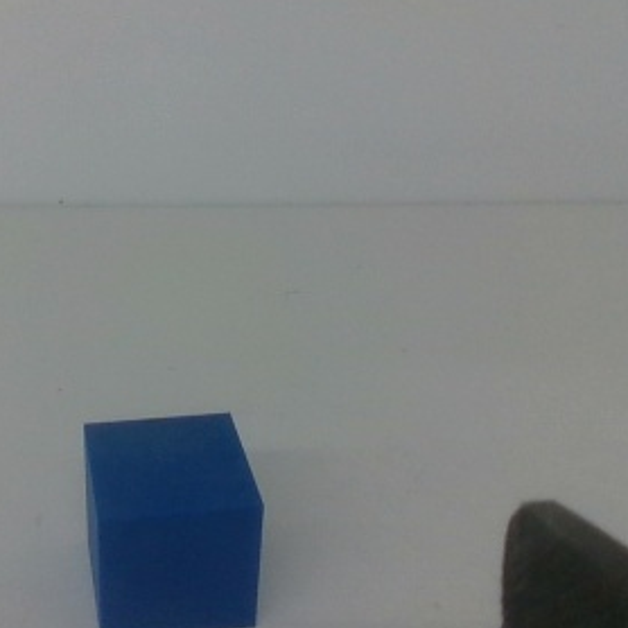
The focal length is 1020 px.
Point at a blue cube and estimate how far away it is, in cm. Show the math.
Position in the image: (168, 525)
Edges: (88, 534), (262, 520)
Size in the image = sqrt((262 - 88)^2 + (534 - 520)^2) = 175 px
Physical size: about 5.3 cm
Distance = focal length * physical size / size in the image = 1020 * 5.3 / 175 = 30.9 cm
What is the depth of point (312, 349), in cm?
49.4
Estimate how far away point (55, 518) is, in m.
0.385
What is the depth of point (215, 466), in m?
0.326
